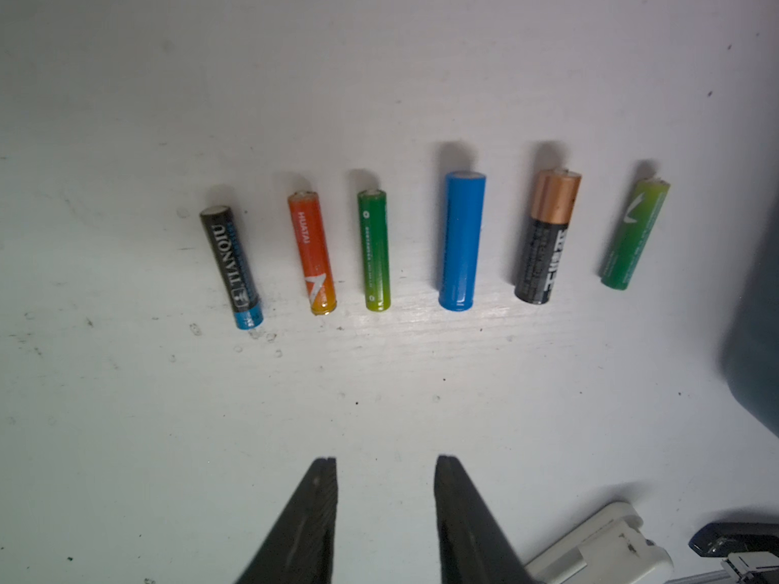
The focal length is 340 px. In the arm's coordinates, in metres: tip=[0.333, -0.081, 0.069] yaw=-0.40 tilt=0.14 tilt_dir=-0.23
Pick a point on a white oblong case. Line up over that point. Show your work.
White oblong case: pixel (602, 550)
Going straight down, the gripper lands at: (371, 340)
Offset right in the picture ≈ 0.145 m
Offset up in the picture ≈ -0.161 m
Picture right, in the arm's axes = (cos(yaw), sin(yaw)) = (cos(-0.40), sin(-0.40)) = (0.921, -0.389)
Picture up, in the arm's axes = (-sin(yaw), cos(yaw)) = (0.389, 0.921)
Move = offset right × picture right + offset up × picture up = 0.145 × (0.921, -0.389) + (-0.161) × (0.389, 0.921) = (0.071, -0.205) m
New position = tip + move = (0.333, -0.081) + (0.071, -0.205) = (0.404, -0.286) m
Length of the move = √(0.071² + (-0.205)²) = 0.217 m
Lined up already (within 0.02 m)? 0.217 ≥ 0.02, so no
